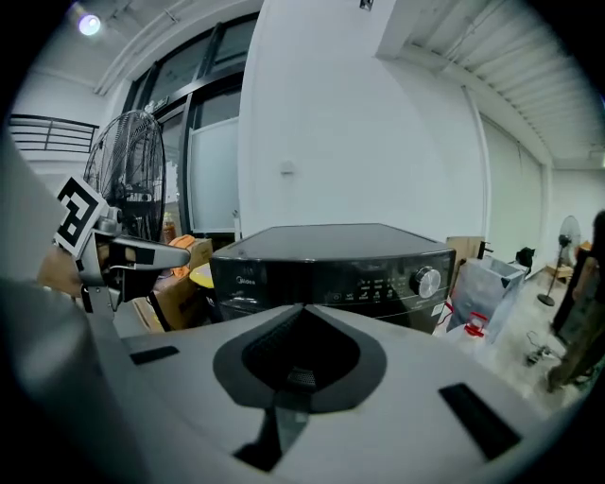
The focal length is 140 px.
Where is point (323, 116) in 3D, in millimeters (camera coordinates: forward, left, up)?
(841, -123, 864)

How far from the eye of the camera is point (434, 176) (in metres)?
0.867

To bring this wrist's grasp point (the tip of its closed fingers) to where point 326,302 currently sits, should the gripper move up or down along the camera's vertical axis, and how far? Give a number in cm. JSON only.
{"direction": "down", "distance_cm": 7.7}

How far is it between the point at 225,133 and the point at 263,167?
857mm

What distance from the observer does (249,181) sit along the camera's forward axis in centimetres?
94.6

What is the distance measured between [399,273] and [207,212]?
5.776 feet

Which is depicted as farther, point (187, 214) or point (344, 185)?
point (187, 214)

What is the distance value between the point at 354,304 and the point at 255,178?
1.011 meters

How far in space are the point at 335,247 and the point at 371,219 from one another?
78.1 centimetres

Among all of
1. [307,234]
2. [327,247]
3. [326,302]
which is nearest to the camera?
[326,302]

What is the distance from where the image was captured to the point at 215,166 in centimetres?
128.4

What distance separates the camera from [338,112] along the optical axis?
0.826 m

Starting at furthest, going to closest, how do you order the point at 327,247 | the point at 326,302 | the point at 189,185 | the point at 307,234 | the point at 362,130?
the point at 189,185, the point at 362,130, the point at 307,234, the point at 327,247, the point at 326,302

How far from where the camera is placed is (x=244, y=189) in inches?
37.60

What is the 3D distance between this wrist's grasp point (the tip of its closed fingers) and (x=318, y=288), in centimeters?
16.8

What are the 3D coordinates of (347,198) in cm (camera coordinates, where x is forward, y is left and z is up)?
(95.5, -28.4, 27.5)

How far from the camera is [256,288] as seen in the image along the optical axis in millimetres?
282

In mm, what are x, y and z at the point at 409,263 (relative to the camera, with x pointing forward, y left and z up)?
(246, -204, -51)

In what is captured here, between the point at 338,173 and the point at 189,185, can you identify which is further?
the point at 189,185

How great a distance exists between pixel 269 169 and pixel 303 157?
0.254 metres

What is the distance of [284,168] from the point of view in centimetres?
93.9

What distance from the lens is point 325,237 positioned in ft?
1.398

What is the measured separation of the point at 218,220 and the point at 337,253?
1536 mm

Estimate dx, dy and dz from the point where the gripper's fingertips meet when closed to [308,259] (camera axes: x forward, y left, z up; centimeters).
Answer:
(15.4, -1.1, 1.3)

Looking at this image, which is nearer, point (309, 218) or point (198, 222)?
point (309, 218)

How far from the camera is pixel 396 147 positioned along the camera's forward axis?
2.793 feet

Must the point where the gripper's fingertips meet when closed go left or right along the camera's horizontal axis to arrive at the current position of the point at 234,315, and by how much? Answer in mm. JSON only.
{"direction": "left", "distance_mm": 170}
